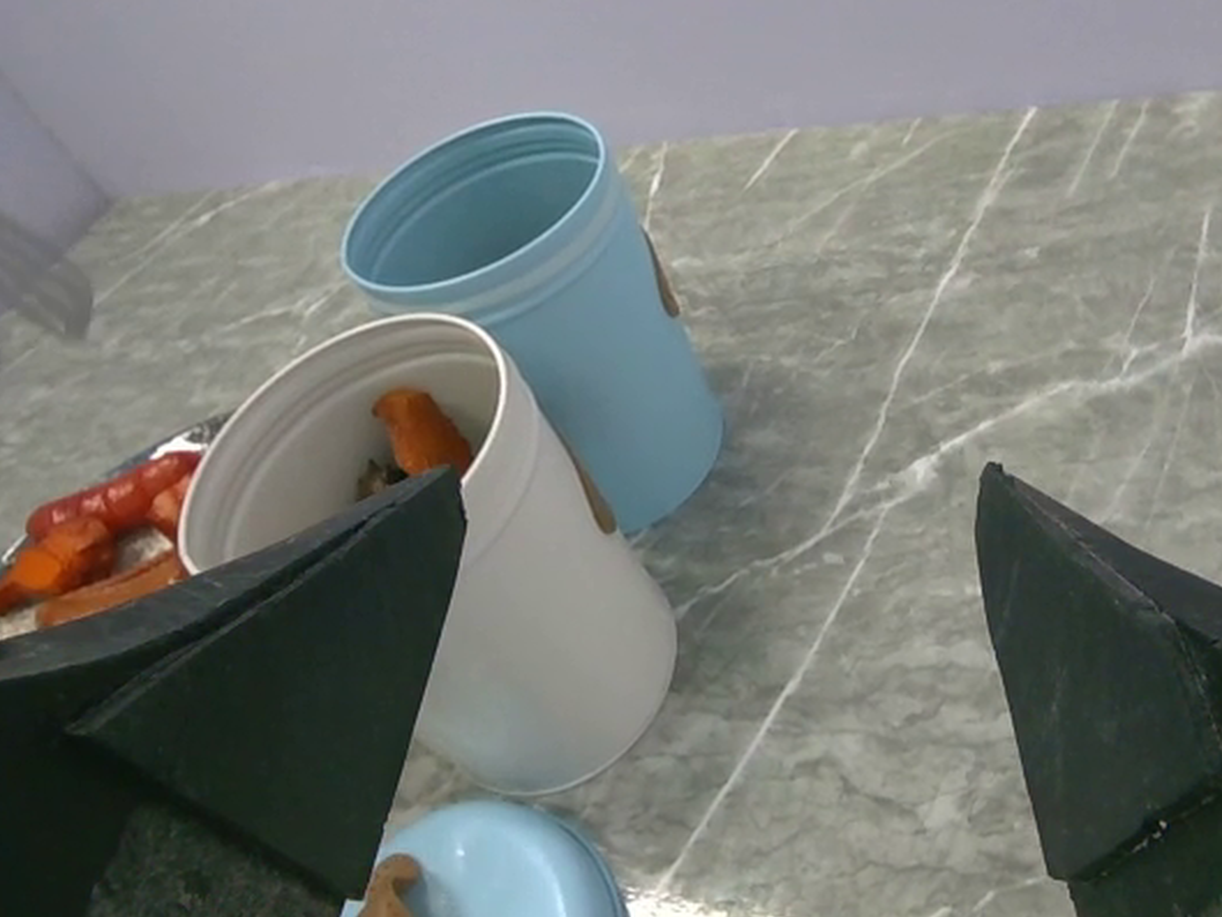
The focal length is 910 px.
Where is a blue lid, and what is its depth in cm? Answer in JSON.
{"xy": [513, 871], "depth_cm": 29.6}
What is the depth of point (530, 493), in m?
0.268
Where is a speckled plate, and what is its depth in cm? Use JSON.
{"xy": [135, 557], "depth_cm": 46.9}
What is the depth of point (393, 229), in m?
0.366
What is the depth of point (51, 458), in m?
0.566
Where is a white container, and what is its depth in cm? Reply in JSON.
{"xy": [555, 657], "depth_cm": 29.6}
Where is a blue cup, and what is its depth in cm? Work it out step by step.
Pixel: (504, 229)
Edges: (415, 157), (722, 430)
Apparent size = sqrt((722 - 415)**2 + (430 - 157)**2) = 411 px
Actual size ~ 17.9 cm
Distance from the camera = focal length * actual size / apparent size = 910 * 17.9 / 411 = 39.6 cm
